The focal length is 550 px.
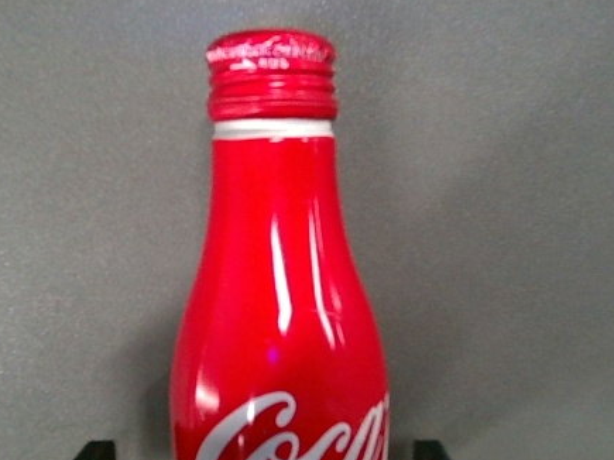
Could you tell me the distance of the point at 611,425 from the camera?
159mm

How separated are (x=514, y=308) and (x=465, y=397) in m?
0.029

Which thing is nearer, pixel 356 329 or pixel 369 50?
pixel 356 329

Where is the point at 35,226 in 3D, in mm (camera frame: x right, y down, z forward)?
(-70, -1, 139)

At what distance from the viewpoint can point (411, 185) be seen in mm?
147

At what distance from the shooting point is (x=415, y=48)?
143 mm

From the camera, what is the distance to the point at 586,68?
0.148 metres

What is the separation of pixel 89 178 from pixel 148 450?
7.7 cm

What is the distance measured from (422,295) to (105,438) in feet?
0.318

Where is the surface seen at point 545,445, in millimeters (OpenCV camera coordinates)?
(71, 64, 158)

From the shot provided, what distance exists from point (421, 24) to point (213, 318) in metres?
0.092

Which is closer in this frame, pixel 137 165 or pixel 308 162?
pixel 308 162

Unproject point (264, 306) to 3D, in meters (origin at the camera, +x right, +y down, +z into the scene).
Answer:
(-0.008, 0.015, 0.105)

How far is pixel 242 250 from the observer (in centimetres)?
10.7

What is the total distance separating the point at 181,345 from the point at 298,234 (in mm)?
35

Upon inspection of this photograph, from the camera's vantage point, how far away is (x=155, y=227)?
14.2 cm

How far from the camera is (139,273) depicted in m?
0.143

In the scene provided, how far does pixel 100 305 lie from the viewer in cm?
14.3

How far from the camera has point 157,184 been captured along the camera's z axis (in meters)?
0.141

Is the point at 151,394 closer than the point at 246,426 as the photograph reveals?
No

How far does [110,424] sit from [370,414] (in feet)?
0.256
